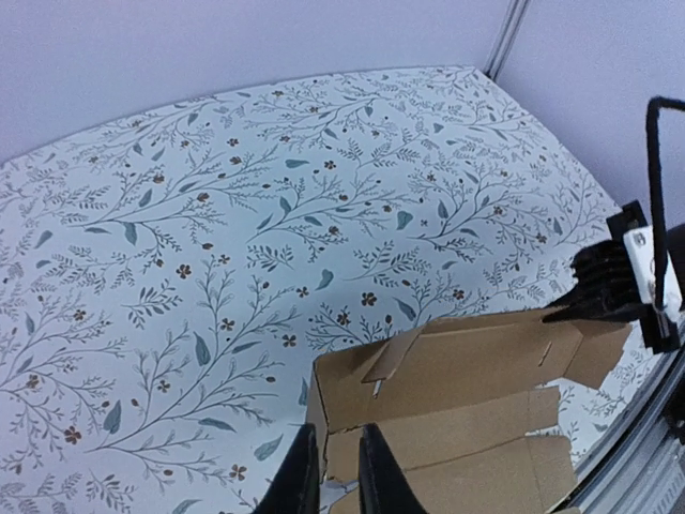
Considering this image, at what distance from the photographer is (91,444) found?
0.248 m

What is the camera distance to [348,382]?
22.3cm

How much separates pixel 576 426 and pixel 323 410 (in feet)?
1.027

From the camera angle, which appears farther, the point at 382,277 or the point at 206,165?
the point at 206,165

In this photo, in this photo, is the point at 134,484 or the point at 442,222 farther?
the point at 442,222

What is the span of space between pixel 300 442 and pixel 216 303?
0.959 ft

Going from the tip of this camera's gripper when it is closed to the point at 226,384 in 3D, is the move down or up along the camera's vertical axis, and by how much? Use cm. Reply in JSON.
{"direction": "down", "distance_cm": 6.9}

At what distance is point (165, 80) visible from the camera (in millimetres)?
492

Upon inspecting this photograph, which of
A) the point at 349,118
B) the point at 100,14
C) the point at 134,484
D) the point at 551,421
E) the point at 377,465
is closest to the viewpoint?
the point at 377,465

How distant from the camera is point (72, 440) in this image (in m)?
0.245

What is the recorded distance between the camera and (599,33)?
0.501 meters

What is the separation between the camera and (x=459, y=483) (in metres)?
0.271

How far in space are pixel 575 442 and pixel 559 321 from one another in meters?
0.180

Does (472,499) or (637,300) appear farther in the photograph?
(472,499)

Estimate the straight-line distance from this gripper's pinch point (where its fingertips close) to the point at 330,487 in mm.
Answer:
222

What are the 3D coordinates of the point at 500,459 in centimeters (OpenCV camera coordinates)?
(15.4, 19.9, 28.7)

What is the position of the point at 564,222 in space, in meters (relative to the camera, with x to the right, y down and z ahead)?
(0.349, -0.045, 0.492)

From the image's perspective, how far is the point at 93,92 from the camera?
438 millimetres

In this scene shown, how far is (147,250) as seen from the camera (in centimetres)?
37.1

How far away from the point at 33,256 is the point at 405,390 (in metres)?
0.443

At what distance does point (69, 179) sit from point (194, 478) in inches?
16.69

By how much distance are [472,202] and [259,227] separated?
0.287 meters

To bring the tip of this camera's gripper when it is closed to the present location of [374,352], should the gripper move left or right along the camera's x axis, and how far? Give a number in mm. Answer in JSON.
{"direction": "right", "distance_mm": 21}

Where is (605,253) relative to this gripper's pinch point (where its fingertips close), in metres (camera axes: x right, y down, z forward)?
(0.127, -0.052, 0.051)

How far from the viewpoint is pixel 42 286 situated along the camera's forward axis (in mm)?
323

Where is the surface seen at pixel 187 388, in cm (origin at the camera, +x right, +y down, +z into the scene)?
(-13.8, 12.5, 29.8)

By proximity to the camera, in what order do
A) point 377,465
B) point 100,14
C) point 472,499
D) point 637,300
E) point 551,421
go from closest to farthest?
point 377,465, point 637,300, point 472,499, point 551,421, point 100,14
